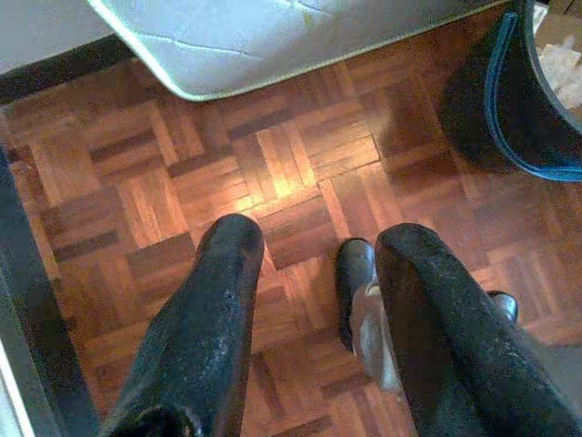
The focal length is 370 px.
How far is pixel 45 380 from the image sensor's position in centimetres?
60.4

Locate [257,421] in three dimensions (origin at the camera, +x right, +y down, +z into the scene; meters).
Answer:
(-0.063, 0.360, 0.660)

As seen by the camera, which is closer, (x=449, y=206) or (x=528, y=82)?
(x=528, y=82)

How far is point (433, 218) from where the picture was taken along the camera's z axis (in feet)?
2.15

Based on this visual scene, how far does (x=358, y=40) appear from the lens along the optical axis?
570 millimetres

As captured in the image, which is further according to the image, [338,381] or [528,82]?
[338,381]

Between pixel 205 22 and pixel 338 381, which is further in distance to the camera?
pixel 338 381

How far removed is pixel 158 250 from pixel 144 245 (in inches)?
1.13

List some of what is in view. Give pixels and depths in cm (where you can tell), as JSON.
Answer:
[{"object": "bin", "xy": [532, 101]}, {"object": "floor", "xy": [137, 182], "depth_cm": 66.9}]

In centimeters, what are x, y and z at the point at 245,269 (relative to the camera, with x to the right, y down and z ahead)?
(-1.0, 1.0, 7.8)

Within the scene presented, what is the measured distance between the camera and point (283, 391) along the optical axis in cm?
65.6

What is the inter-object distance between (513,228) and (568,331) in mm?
205

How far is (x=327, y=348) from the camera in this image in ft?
2.14

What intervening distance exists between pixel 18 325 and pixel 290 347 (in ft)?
1.45

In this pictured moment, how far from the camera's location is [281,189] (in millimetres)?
657

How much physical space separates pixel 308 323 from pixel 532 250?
1.367ft

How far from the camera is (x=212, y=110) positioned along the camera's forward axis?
2.184 feet

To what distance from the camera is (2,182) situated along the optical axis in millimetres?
627
